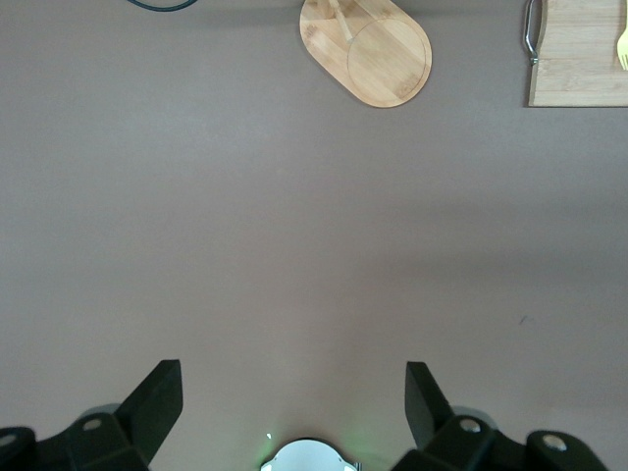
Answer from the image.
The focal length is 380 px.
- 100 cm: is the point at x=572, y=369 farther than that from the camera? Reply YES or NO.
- NO
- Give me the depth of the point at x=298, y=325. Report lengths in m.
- ~0.689 m
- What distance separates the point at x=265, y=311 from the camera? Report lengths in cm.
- ~68.6 cm
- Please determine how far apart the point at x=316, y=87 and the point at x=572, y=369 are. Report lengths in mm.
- ~671 mm
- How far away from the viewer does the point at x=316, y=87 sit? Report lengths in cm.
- ~60.1 cm
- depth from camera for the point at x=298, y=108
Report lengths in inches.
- ~24.0 in
